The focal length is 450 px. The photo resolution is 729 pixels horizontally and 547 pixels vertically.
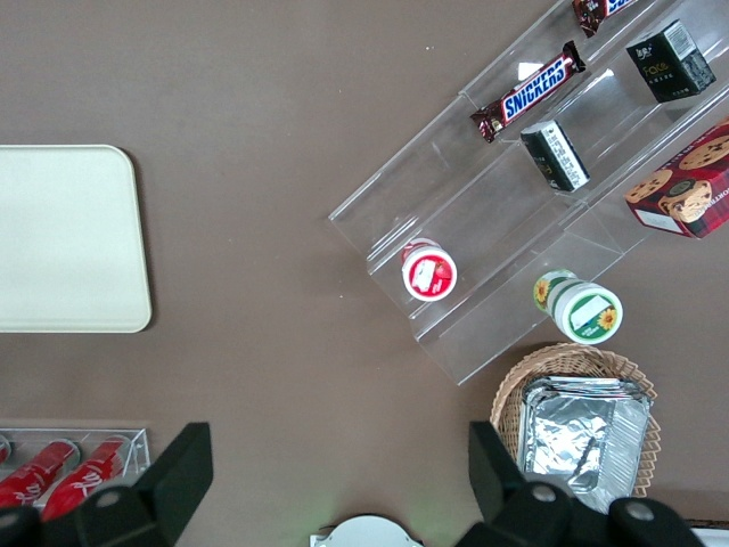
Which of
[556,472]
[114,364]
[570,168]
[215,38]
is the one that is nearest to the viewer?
[570,168]

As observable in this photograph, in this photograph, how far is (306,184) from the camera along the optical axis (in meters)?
0.59

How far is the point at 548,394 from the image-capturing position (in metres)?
0.59

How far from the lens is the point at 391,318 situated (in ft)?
2.11

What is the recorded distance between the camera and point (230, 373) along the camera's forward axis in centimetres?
66.6

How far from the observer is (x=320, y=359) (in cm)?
65.7

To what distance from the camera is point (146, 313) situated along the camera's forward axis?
25.21 inches

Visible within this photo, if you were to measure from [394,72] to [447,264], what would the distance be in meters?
0.28

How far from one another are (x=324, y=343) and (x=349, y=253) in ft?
0.45

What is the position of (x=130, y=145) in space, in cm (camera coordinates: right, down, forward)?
(-31.2, -16.2, 58.8)

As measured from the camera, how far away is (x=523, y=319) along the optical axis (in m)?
0.57

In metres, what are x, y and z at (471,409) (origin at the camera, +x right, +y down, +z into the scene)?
(0.149, 0.209, 0.676)

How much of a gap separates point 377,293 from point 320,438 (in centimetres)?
24.6

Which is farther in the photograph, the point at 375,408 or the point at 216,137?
the point at 375,408

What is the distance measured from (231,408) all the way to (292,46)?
1.673 feet

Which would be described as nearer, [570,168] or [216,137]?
[570,168]

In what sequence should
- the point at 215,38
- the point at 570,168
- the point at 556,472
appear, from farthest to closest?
the point at 556,472
the point at 215,38
the point at 570,168

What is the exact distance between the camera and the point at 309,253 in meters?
0.62

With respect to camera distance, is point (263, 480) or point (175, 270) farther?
point (263, 480)

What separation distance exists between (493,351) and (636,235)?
0.22 m

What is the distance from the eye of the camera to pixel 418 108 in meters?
0.57

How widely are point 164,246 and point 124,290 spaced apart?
8.7 cm

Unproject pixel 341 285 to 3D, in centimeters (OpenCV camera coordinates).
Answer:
(-4.2, 2.1, 62.8)
